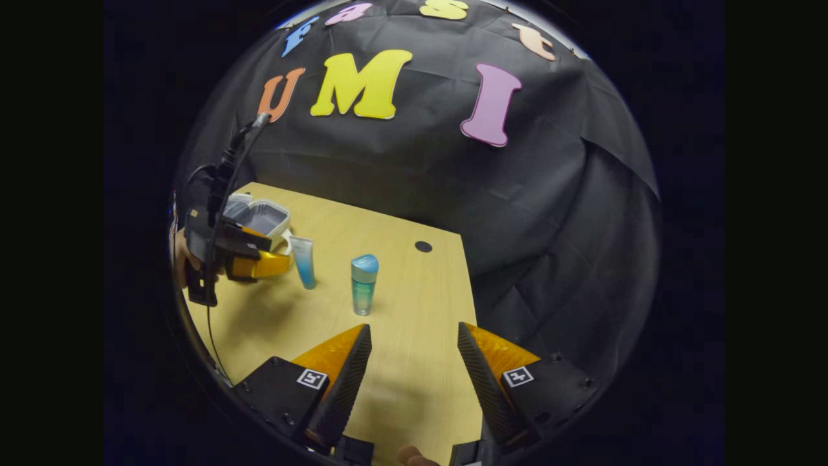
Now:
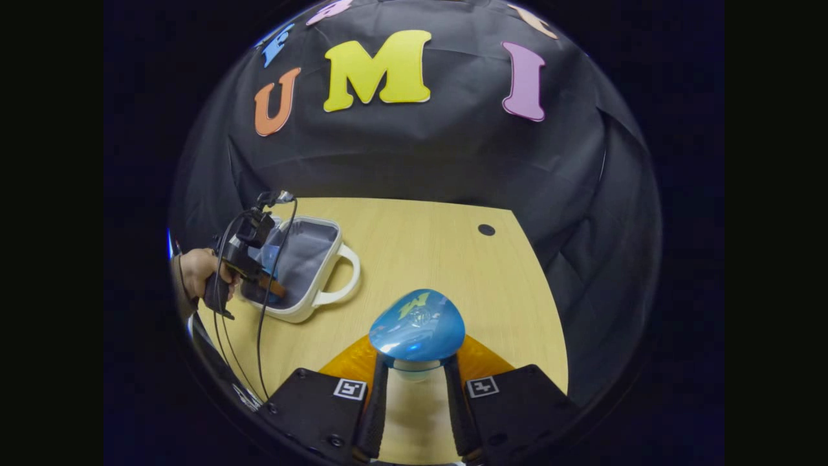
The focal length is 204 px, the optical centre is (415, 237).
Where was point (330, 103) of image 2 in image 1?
[316, 108]
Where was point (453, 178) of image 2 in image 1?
[405, 193]
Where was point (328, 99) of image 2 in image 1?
[315, 104]
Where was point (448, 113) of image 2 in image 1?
[407, 131]
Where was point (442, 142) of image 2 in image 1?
[399, 158]
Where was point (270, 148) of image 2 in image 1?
[264, 137]
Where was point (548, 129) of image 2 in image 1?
[513, 156]
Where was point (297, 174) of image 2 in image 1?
[278, 166]
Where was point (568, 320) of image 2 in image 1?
hidden
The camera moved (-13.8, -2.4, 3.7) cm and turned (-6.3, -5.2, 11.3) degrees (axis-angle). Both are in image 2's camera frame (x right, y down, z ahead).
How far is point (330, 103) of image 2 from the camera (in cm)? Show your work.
Same point in image 1: (316, 108)
Lens distortion: too large to triangulate
Depth ≈ 46.7 cm
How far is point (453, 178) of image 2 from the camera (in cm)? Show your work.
Same point in image 1: (405, 193)
Lens distortion: too large to triangulate
Depth ≈ 63.2 cm
